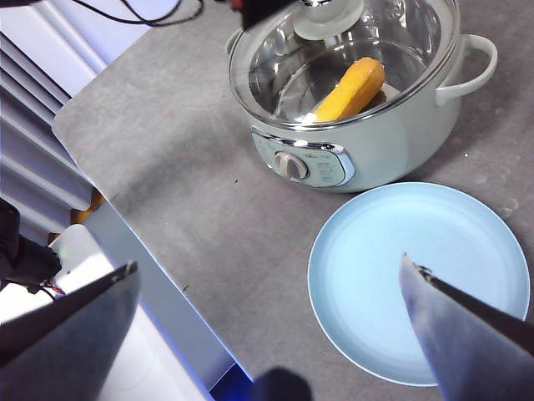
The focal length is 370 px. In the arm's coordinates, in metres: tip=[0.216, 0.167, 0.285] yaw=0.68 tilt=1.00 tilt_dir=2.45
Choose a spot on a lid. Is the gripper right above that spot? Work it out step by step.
Lid: pixel (275, 66)
Going straight down, the gripper lands at: (357, 389)
Error right in the image ≈ -0.049 m
Error up in the image ≈ 0.351 m
Image right, in the arm's axes = (cos(yaw), sin(yaw)) = (cos(0.68), sin(0.68)) = (0.778, 0.629)
Image up, in the arm's axes = (-sin(yaw), cos(yaw)) = (-0.629, 0.778)
Move = error right × image right + error up × image up = -0.049 × (0.778, 0.629) + 0.351 × (-0.629, 0.778) = (-0.259, 0.242) m
Target = tip + move = (0.216, 0.167) + (-0.259, 0.242) = (-0.043, 0.409) m
Length of the move = √((-0.259)² + 0.242²) = 0.354 m
Lined up (within 0.02 m)? 0.354 ≥ 0.02, so no
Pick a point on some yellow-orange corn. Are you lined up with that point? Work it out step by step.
Yellow-orange corn: pixel (352, 88)
Going straight down, the gripper lands at: (357, 389)
Error right in the image ≈ 0.039 m
Error up in the image ≈ 0.285 m
Image right, in the arm's axes = (cos(yaw), sin(yaw)) = (cos(0.68), sin(0.68)) = (0.778, 0.629)
Image up, in the arm's axes = (-sin(yaw), cos(yaw)) = (-0.629, 0.778)
Move = error right × image right + error up × image up = 0.039 × (0.778, 0.629) + 0.285 × (-0.629, 0.778) = (-0.149, 0.246) m
Target = tip + move = (0.216, 0.167) + (-0.149, 0.246) = (0.067, 0.413) m
Length of the move = √((-0.149)² + 0.246²) = 0.288 m
Lined up (within 0.02 m)? 0.288 ≥ 0.02, so no
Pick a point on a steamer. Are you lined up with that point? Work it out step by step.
Steamer: pixel (393, 147)
Going straight down, the gripper lands at: (357, 389)
Error right in the image ≈ 0.068 m
Error up in the image ≈ 0.198 m
Image right, in the arm's axes = (cos(yaw), sin(yaw)) = (cos(0.68), sin(0.68)) = (0.778, 0.629)
Image up, in the arm's axes = (-sin(yaw), cos(yaw)) = (-0.629, 0.778)
Move = error right × image right + error up × image up = 0.068 × (0.778, 0.629) + 0.198 × (-0.629, 0.778) = (-0.072, 0.197) m
Target = tip + move = (0.216, 0.167) + (-0.072, 0.197) = (0.144, 0.364) m
Length of the move = √((-0.072)² + 0.197²) = 0.210 m
Lined up (within 0.02 m)? 0.210 ≥ 0.02, so no
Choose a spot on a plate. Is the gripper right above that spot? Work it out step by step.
Plate: pixel (375, 259)
Going straight down, the gripper lands at: (357, 389)
Error right in the image ≈ 0.035 m
Error up in the image ≈ 0.122 m
Image right, in the arm's axes = (cos(yaw), sin(yaw)) = (cos(0.68), sin(0.68)) = (0.778, 0.629)
Image up, in the arm's axes = (-sin(yaw), cos(yaw)) = (-0.629, 0.778)
Move = error right × image right + error up × image up = 0.035 × (0.778, 0.629) + 0.122 × (-0.629, 0.778) = (-0.050, 0.117) m
Target = tip + move = (0.216, 0.167) + (-0.050, 0.117) = (0.166, 0.284) m
Length of the move = √((-0.050)² + 0.117²) = 0.127 m
Lined up (within 0.02 m)? 0.127 ≥ 0.02, so no
